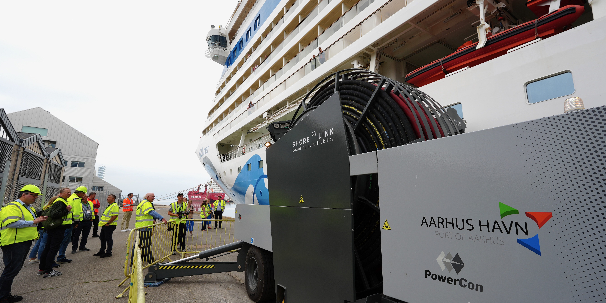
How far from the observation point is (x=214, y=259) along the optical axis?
24.2ft

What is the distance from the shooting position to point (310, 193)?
2.76m

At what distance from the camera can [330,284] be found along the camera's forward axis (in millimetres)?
2412

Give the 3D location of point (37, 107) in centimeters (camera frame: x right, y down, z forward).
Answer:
(-3147, -517, 3400)

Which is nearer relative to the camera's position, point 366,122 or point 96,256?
point 366,122

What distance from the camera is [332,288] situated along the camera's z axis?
7.84 ft

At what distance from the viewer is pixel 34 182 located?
1011cm

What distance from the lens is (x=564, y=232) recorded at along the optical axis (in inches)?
48.2

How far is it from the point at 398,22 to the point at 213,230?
32.4 ft

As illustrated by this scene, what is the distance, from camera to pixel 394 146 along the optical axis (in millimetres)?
2469

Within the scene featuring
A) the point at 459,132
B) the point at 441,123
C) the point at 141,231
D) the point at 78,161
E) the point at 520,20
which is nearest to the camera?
the point at 441,123

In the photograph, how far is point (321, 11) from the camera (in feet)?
35.2

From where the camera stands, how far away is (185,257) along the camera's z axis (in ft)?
18.5

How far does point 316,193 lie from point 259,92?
12565mm

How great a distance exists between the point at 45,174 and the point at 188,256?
845 cm

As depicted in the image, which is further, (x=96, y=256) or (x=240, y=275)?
(x=96, y=256)

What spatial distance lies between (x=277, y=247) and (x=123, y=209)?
9048 mm

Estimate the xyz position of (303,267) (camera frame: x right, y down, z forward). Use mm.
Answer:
(2, 1122, 2768)

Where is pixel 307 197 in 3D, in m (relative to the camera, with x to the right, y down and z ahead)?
(0.04, 0.45, 2.80)

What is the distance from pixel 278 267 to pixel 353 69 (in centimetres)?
226

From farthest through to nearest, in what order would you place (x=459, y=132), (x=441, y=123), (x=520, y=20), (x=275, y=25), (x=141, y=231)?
(x=275, y=25), (x=520, y=20), (x=141, y=231), (x=459, y=132), (x=441, y=123)

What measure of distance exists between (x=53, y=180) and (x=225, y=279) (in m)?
13.6

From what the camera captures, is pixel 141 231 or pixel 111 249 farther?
pixel 111 249
